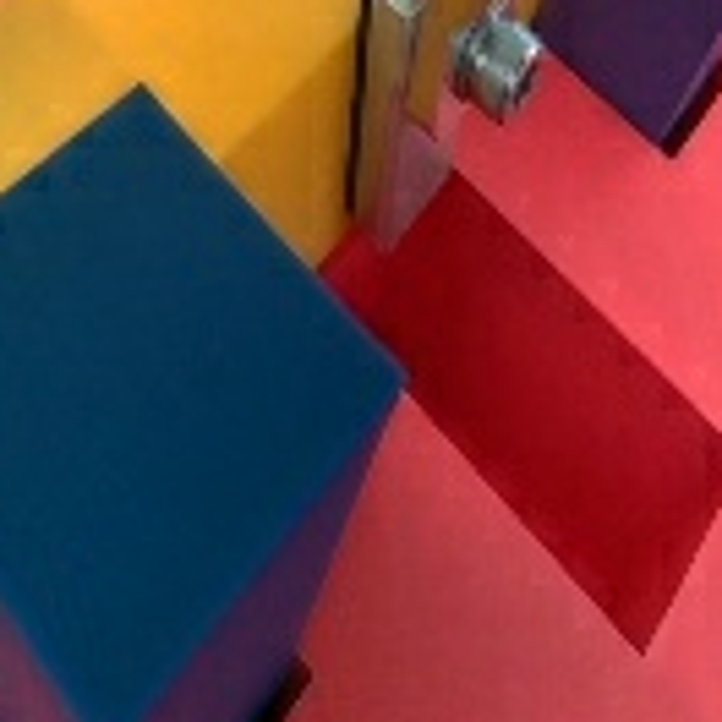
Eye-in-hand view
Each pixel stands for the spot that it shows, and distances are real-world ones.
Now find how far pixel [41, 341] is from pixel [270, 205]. About 5.9 cm.
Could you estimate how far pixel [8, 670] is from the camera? 6.4 cm, roughly.
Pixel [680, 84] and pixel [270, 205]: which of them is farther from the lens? Pixel [680, 84] is the more distant one.
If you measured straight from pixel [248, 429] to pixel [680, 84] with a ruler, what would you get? I'd say 12.4 cm.
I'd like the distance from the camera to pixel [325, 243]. 14.0 cm.
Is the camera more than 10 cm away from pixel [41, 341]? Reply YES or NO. NO
